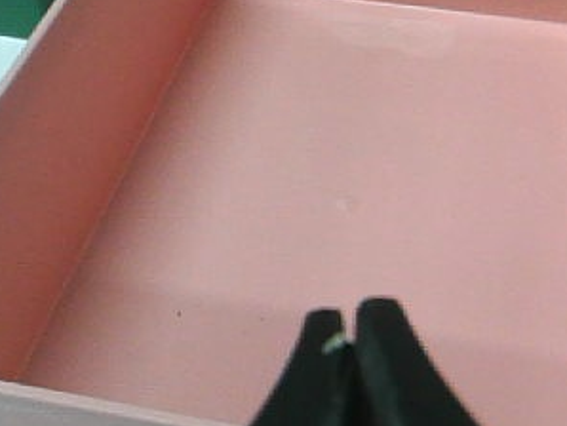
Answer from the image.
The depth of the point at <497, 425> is 36.1 cm.
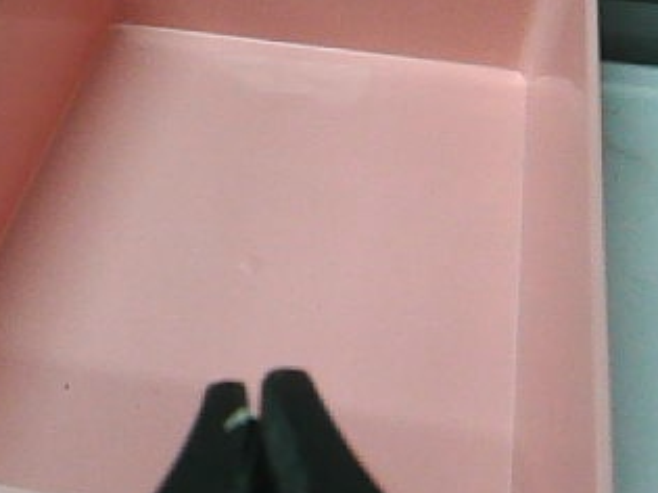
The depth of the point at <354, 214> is 45.2 cm.
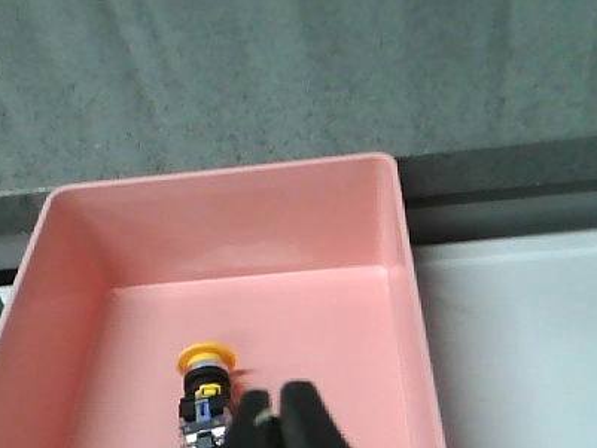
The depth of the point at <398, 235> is 45.7 cm.
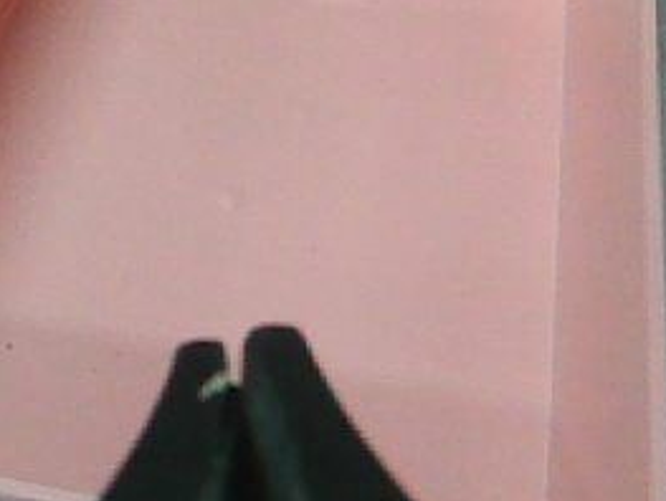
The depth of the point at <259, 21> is 48.5 cm.
